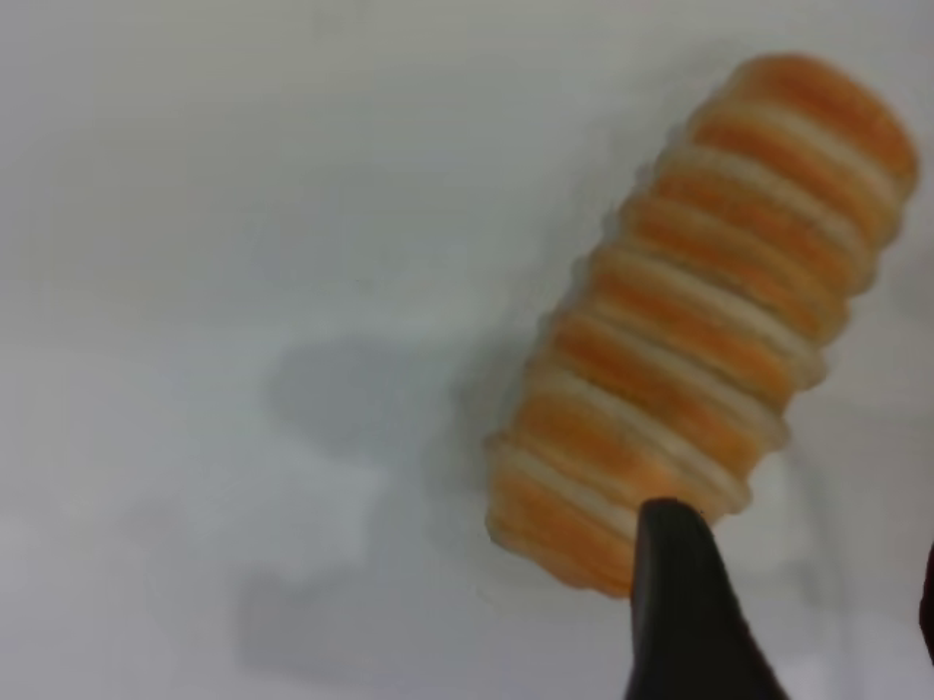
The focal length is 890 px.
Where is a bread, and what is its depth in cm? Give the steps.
Pixel: (663, 379)
Opposite edges: (553, 574), (848, 77)
Span in pixels = √((848 - 553)² + (574 - 77)²) = 578 px
Actual span ≈ 14.3 cm
Distance from the camera = focal length · actual span / span in pixels = 890 · 14.3 / 578 = 22.0 cm
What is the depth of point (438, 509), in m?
0.242
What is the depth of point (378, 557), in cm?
24.0
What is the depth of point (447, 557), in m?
0.240
